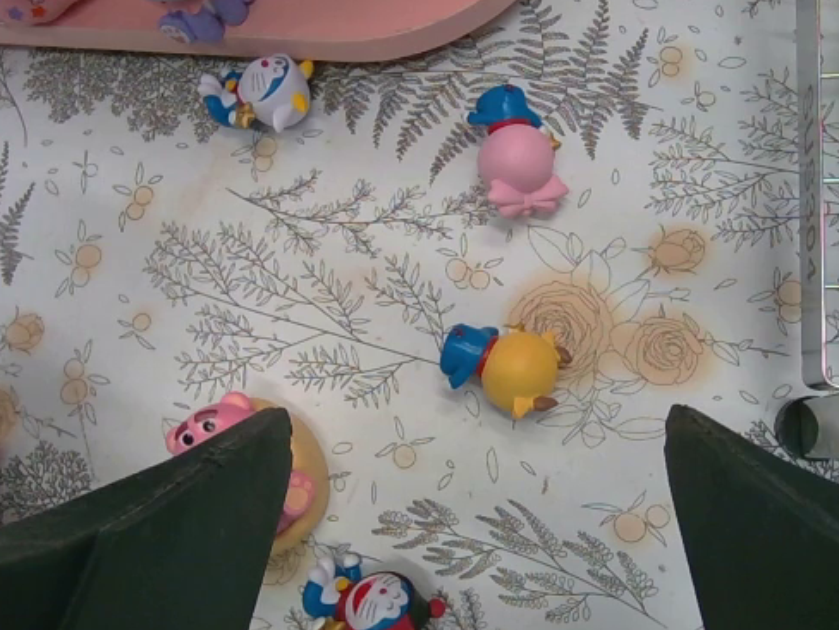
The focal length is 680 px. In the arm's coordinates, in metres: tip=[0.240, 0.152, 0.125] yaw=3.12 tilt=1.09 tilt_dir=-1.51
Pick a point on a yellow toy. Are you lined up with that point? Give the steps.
Yellow toy: pixel (520, 364)
Spot straight below the gripper: (527, 447)
Error right in the picture ≈ -0.001 m
Error up in the picture ≈ 0.027 m
Picture right, in the arm's axes = (cos(yaw), sin(yaw)) = (cos(3.12), sin(3.12)) = (-1.000, 0.022)
Picture up, in the arm's axes = (-sin(yaw), cos(yaw)) = (-0.022, -1.000)
Move = error right × picture right + error up × picture up = -0.001 × (-1.000, 0.022) + 0.027 × (-0.022, -1.000) = (0.000, -0.027) m
Goal = tip + move = (0.240, 0.152) + (0.000, -0.027) = (0.240, 0.125) m
Distance to move = √(0.000² + (-0.027)²) = 0.027 m
Lined up (within 0.02 m)? 0.027 ≥ 0.02, so no
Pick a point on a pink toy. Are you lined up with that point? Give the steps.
Pink toy: pixel (520, 152)
Spot straight below the gripper: (527, 447)
Error right in the picture ≈ 0.001 m
Error up in the picture ≈ 0.107 m
Picture right, in the arm's axes = (cos(yaw), sin(yaw)) = (cos(3.12), sin(3.12)) = (-1.000, 0.022)
Picture up, in the arm's axes = (-sin(yaw), cos(yaw)) = (-0.022, -1.000)
Move = error right × picture right + error up × picture up = 0.001 × (-1.000, 0.022) + 0.107 × (-0.022, -1.000) = (-0.003, -0.107) m
Goal = tip + move = (0.240, 0.152) + (-0.003, -0.107) = (0.237, 0.045) m
Distance to move = √((-0.003)² + (-0.107)²) = 0.107 m
Lined up (within 0.02 m)? 0.107 ≥ 0.02, so no
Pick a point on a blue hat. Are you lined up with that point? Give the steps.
Blue hat: pixel (504, 104)
Spot straight below the gripper: (527, 447)
Error right in the picture ≈ -0.006 m
Error up in the picture ≈ 0.130 m
Picture right, in the arm's axes = (cos(yaw), sin(yaw)) = (cos(3.12), sin(3.12)) = (-1.000, 0.022)
Picture up, in the arm's axes = (-sin(yaw), cos(yaw)) = (-0.022, -1.000)
Move = error right × picture right + error up × picture up = -0.006 × (-1.000, 0.022) + 0.130 × (-0.022, -1.000) = (0.003, -0.130) m
Goal = tip + move = (0.240, 0.152) + (0.003, -0.130) = (0.243, 0.022) m
Distance to move = √(0.003² + (-0.130)²) = 0.130 m
Lined up (within 0.02 m)? 0.130 ≥ 0.02, so no
